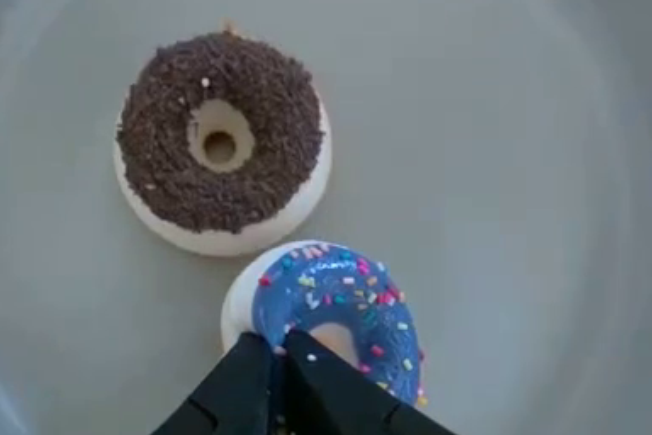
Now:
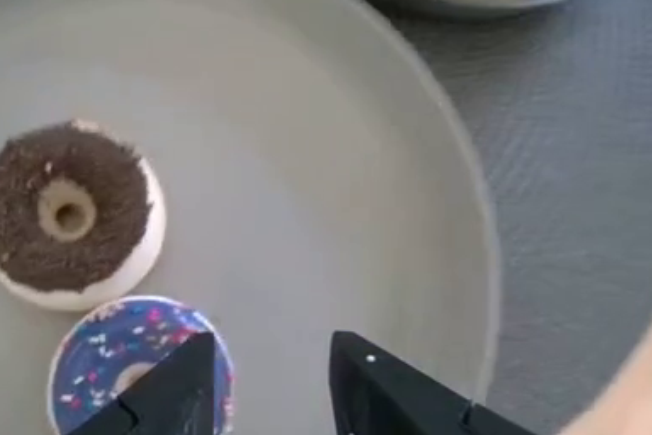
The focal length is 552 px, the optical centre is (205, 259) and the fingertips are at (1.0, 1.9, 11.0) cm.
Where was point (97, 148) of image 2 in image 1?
[261, 63]
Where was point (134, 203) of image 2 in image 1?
[305, 129]
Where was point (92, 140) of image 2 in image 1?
[255, 52]
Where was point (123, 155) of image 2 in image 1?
[291, 73]
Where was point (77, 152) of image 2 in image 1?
[238, 66]
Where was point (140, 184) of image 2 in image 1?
[311, 107]
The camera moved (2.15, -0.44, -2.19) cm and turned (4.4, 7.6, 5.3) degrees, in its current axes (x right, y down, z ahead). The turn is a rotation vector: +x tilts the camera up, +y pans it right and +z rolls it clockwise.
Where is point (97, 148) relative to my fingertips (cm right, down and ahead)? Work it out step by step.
Match in image 1: (261, 63)
Lens distortion: small
Corrected for the turn = (261, 63) rotated by (-4.4, -7.6, -5.3) degrees = (171, 109)
Shift in x = 171 - 97 = 74 px
Pixels from centre = 171 - 205 = -34 px
Depth = (focal length * move right - pixels from centre * move ahead) / shift = (552 * 2.15 - (-34) * (-2.19)) / 74 = (1186.8 - 74.46) / 74 = 1112.34 / 74 = 15.0 cm
Right of the camera = (x - centre x) * depth / focal length = (97 - 205) * 15.0 / 552 = -2.9 cm
Down from the camera = (y - centre y) * depth / focal length = (148 - 259) * 15.0 / 552 = -3.0 cm
Offset = (right, down, depth) - fingertips = (-2.9, -3.0, 15.0) - (1.0, 1.9, 11.0) = (-3.9, -4.9, 4.0) cm
Would closing now pinch that exact spot? no
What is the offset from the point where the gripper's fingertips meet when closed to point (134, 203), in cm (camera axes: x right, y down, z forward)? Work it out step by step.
Match in image 1: (305, 129)
Lens distortion: small
Corrected for the turn = (305, 129) rotated by (-4.4, -7.6, -5.3) degrees = (220, 169)
Shift in x = 220 - 134 = 86 px
Pixels from centre = 220 - 205 = 15 px
Depth = (focal length * move right - pixels from centre * move ahead) / shift = (552 * 2.15 - 15 * (-2.19)) / 86 = (1186.8 - (-32.85)) / 86 = 1219.65 / 86 = 14.2 cm
Right of the camera = (x - centre x) * depth / focal length = (134 - 205) * 14.2 / 552 = -1.8 cm
Down from the camera = (y - centre y) * depth / focal length = (203 - 259) * 14.2 / 552 = -1.4 cm
Offset = (right, down, depth) - fingertips = (-1.8, -1.4, 14.2) - (1.0, 1.9, 11.0) = (-2.8, -3.3, 3.2) cm
Would closing now pinch that exact spot? no
